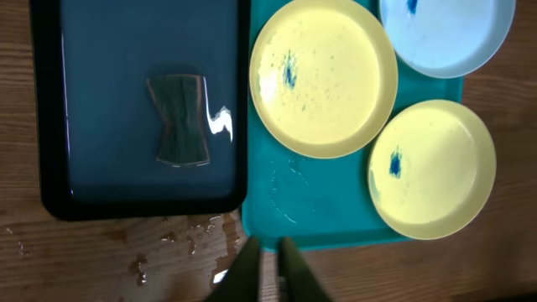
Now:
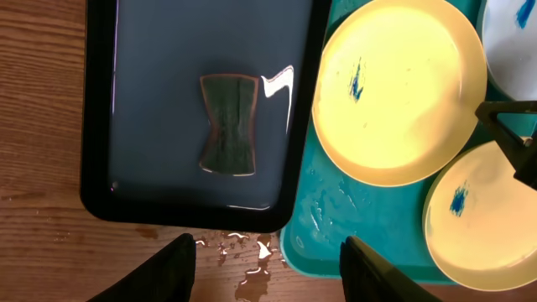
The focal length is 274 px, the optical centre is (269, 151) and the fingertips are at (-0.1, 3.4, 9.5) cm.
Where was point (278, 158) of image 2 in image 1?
[229, 144]
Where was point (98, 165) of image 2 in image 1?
[58, 172]
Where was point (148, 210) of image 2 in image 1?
[113, 210]
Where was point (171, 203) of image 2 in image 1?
[134, 201]
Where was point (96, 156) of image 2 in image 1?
[54, 163]
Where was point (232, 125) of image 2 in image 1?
[181, 118]
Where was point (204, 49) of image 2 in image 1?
[147, 55]
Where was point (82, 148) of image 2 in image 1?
[39, 159]
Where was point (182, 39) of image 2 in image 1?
[126, 49]
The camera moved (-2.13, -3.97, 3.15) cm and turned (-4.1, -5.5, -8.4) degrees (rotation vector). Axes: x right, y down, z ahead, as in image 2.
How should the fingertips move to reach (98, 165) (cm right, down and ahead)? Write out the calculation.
Match in image 1: (58, 172)
Lens distortion: small
Without the rotation = (58, 172) rotated by (4.1, 5.5, 8.4) degrees = (98, 124)
Shift in y = 124 - 165 = -41 px
Pixels from centre = 124 - 151 = -27 px
Depth = (focal length * move down - pixels from centre * move ahead) / shift = (274 * (-3.97) - (-27) * 3.15) / (-41) = (-1087.78 - (-85.05)) / (-41) = -1002.73 / (-41) = 24.5 cm
Right of the camera ≈ -15.5 cm
Down from the camera ≈ 1.3 cm
Offset = (right, down, depth) - fingertips = (-15.5, 1.3, 24.5) - (-0.1, 3.4, 9.5) = (-15.4, -2.1, 15.0) cm
Between the fingers? no
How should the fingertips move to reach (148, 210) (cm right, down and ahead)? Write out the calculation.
Match in image 1: (113, 210)
Lens distortion: small
Without the rotation = (113, 210) rotated by (4.1, 5.5, 8.4) degrees = (142, 167)
Shift in y = 167 - 210 = -43 px
Pixels from centre = 167 - 151 = 16 px
Depth = (focal length * move down - pixels from centre * move ahead) / shift = (274 * (-3.97) - 16 * 3.15) / (-43) = (-1087.78 - 50.4) / (-43) = -1138.18 / (-43) = 26.5 cm
Right of the camera = (x - centre x) * depth / focal length = (148 - 269) * 26.5 / 274 = -11.7 cm
Down from the camera = (y - centre y) * depth / focal length = (210 - 151) * 26.5 / 274 = 5.7 cm
Offset = (right, down, depth) - fingertips = (-11.7, 5.7, 26.5) - (-0.1, 3.4, 9.5) = (-11.6, 2.3, 17.0) cm
Between the fingers? no
